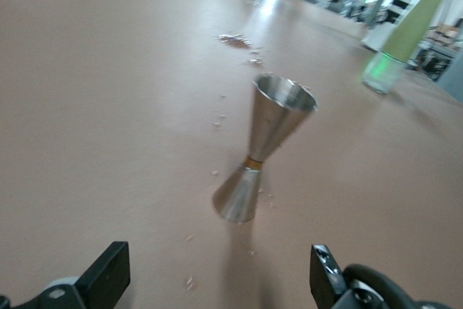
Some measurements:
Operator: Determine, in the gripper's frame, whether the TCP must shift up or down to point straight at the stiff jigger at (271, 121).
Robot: Up
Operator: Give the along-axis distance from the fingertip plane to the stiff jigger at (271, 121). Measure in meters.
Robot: 0.047 m
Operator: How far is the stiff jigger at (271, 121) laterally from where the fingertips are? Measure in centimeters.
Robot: Right: 3.2 cm
